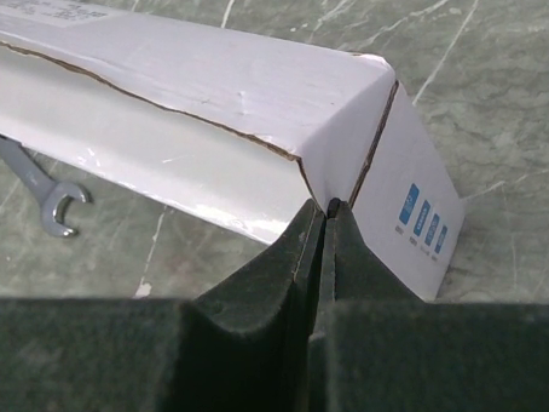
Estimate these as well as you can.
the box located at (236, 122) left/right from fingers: 0.9 in left
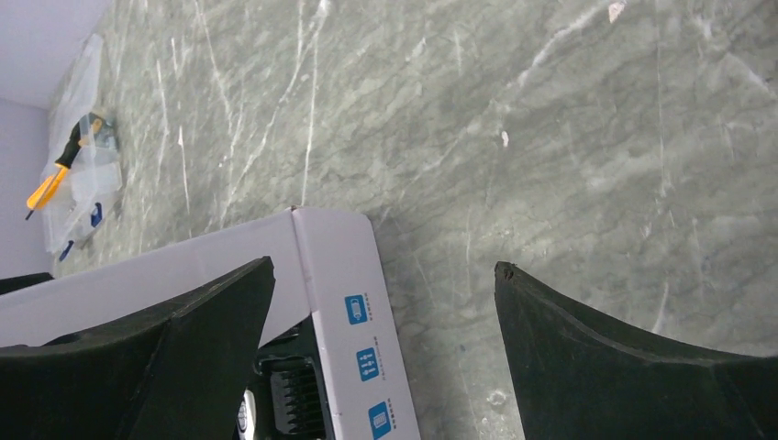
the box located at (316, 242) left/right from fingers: 1.4 in left
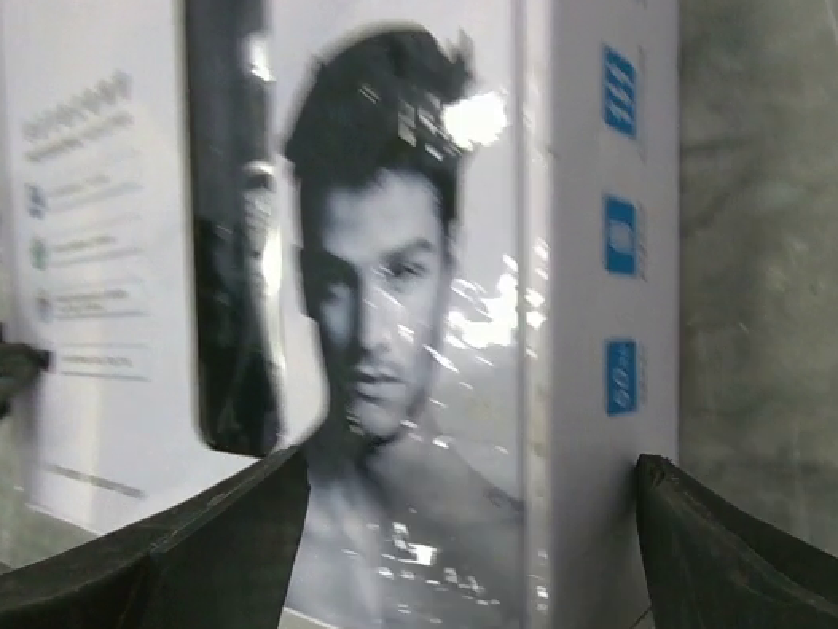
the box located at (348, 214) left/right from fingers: 1.0 in left
